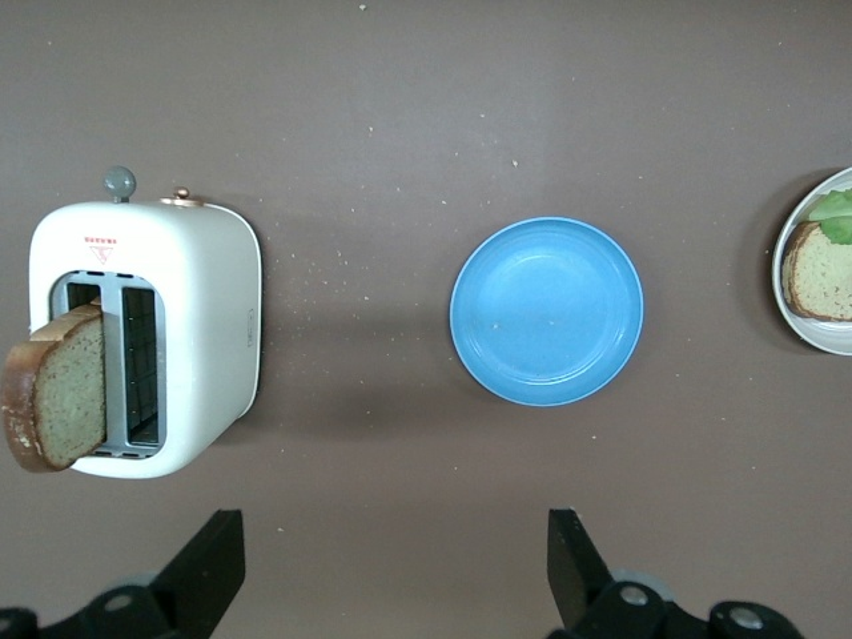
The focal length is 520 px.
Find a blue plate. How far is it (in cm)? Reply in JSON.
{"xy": [546, 306], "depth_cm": 54.5}
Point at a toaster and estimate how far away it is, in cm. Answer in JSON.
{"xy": [169, 265], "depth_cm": 38.3}
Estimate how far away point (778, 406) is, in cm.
57.8
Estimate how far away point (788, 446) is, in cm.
58.8
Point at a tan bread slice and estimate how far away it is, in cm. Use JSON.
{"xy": [51, 396], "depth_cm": 34.4}
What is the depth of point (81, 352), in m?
0.373
